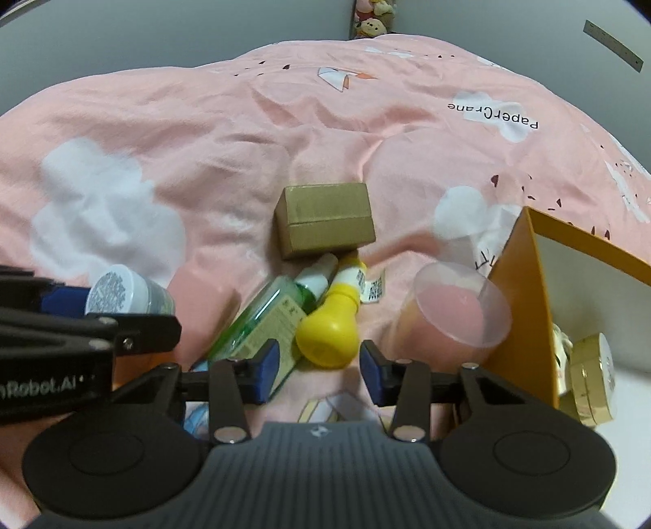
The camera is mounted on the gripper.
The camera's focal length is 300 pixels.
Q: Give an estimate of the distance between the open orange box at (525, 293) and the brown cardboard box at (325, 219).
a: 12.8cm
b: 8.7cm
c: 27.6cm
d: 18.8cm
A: a: 12.8cm
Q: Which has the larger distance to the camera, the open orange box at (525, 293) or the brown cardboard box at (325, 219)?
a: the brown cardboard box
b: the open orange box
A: a: the brown cardboard box
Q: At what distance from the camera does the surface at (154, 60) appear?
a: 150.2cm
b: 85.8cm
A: b: 85.8cm
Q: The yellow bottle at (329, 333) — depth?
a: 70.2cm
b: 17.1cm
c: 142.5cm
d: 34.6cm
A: b: 17.1cm
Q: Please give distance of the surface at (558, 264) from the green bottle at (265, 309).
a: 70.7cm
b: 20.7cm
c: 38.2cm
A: b: 20.7cm
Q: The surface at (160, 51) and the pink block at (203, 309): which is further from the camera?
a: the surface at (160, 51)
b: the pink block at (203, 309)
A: a: the surface at (160, 51)
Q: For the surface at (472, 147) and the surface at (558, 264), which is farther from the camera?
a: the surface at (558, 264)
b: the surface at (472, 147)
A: b: the surface at (472, 147)
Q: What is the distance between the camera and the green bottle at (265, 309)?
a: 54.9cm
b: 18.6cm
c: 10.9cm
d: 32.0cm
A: b: 18.6cm
